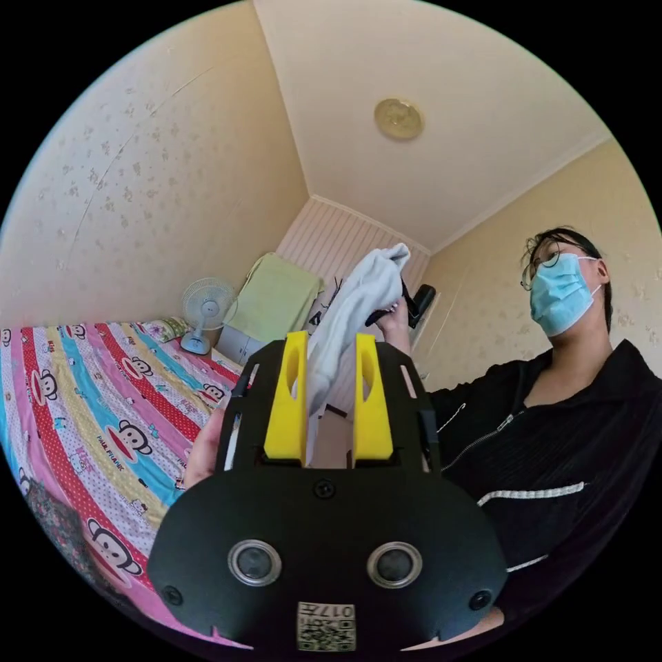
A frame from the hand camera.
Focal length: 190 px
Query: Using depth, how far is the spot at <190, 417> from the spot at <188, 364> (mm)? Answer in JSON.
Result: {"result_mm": 580}
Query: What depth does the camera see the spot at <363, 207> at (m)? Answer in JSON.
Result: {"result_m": 2.65}
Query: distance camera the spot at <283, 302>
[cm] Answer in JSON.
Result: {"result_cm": 262}
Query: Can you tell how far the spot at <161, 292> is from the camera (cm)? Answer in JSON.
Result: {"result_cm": 131}
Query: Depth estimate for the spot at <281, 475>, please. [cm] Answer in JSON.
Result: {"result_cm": 5}
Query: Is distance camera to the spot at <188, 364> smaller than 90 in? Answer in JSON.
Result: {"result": true}
